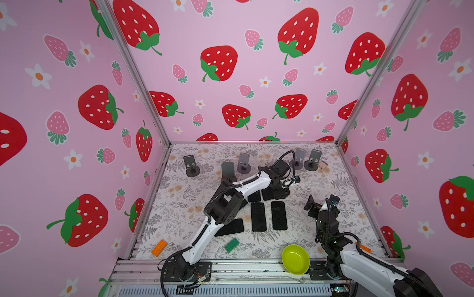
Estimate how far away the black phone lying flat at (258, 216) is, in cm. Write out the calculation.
True size: about 14.4 cm
Edge pixels: (257, 202), (259, 231)
Size in pixels = sqrt((259 - 257)^2 + (231 - 202)^2) = 29 px
Focal length: about 180 px
Depth = focal length * true size / size in pixels = 180 * 14.4 / 29 = 89.4 cm
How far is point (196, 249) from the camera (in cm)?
63.5
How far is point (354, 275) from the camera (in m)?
0.593
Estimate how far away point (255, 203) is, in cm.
94.8
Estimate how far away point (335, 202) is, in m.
0.710
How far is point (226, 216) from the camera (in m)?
0.593
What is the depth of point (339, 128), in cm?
118.4
